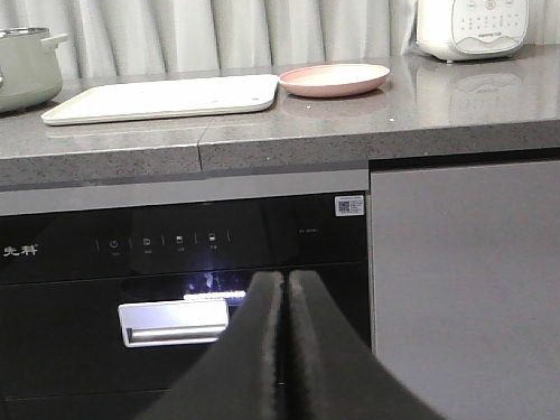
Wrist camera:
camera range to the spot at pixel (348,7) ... 1279 mm
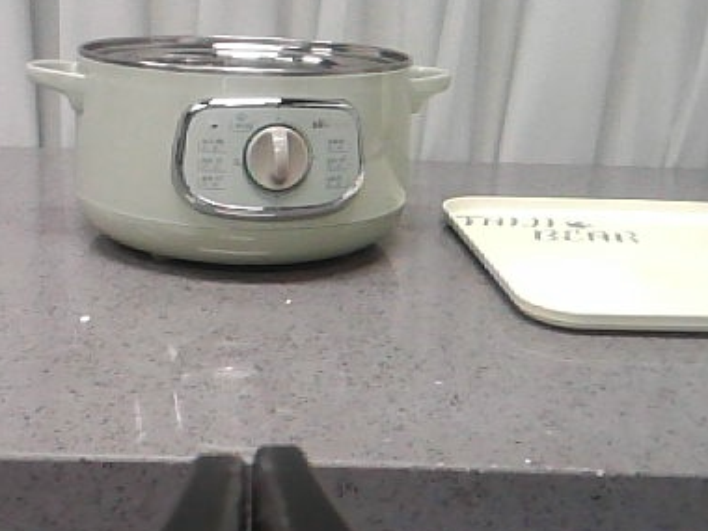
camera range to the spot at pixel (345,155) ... 583 mm
